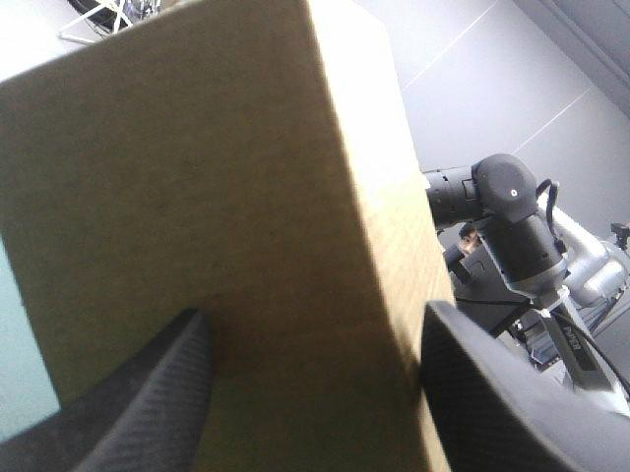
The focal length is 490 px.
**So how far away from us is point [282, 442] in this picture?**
About 12 cm

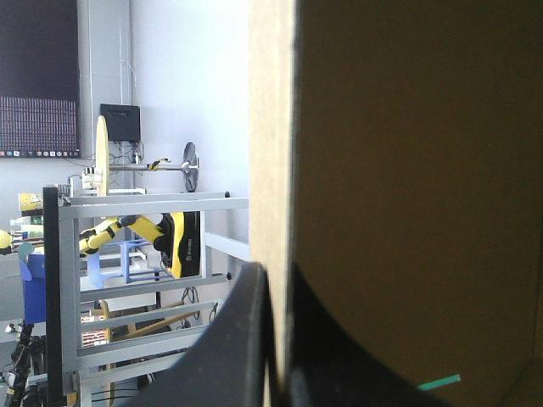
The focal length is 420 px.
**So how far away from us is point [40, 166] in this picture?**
About 401 cm

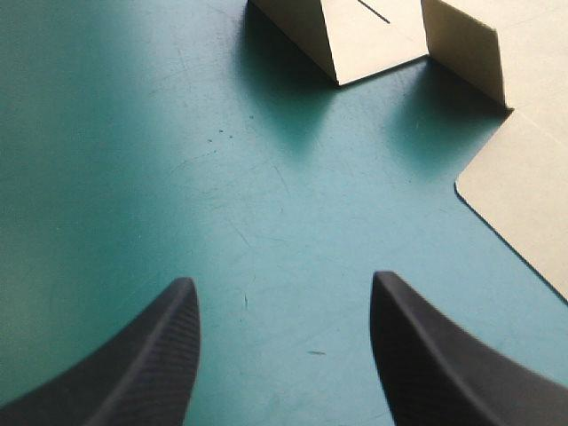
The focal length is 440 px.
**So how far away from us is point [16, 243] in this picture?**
About 29 cm

